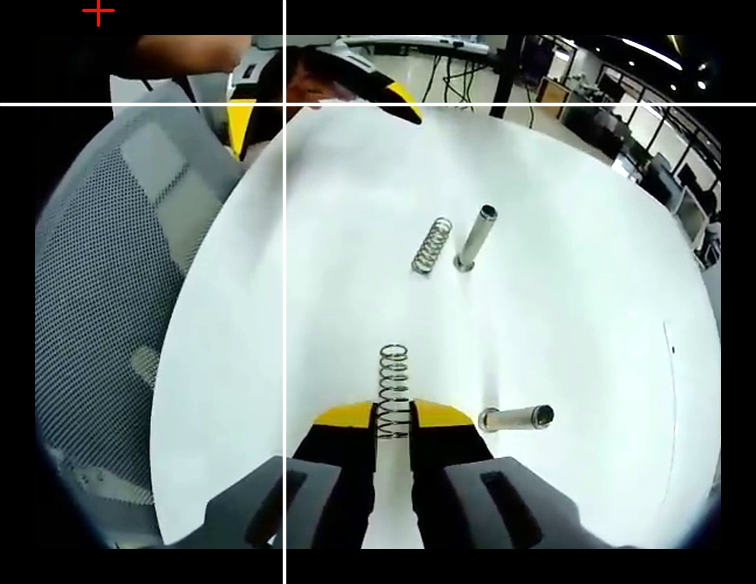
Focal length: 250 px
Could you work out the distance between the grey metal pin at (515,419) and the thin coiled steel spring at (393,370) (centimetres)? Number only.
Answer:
7.8
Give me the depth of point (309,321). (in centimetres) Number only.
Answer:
16.0
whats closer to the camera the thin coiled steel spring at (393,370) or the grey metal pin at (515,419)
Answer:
grey metal pin
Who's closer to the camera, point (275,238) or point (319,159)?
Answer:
point (275,238)
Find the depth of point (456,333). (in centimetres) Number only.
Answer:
15.9
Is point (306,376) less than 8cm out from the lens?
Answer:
No
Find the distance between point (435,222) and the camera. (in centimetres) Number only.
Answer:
19.7
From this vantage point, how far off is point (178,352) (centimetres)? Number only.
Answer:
14.2
